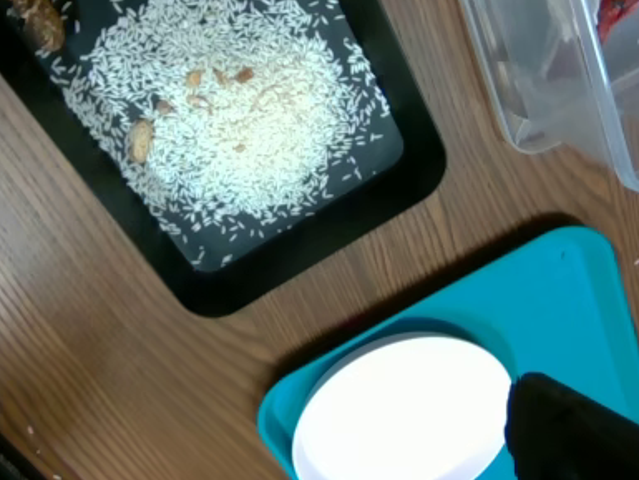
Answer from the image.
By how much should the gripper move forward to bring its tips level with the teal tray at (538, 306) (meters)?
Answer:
0.281 meters.
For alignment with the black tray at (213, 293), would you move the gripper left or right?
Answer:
Left.
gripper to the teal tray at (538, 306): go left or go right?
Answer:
Right.
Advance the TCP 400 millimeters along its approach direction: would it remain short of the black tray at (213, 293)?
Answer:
No.
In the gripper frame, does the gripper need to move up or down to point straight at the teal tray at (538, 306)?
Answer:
Down.
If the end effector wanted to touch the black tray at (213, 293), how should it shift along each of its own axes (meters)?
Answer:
0.028 meters left, 0.143 meters down, 0.229 meters forward.
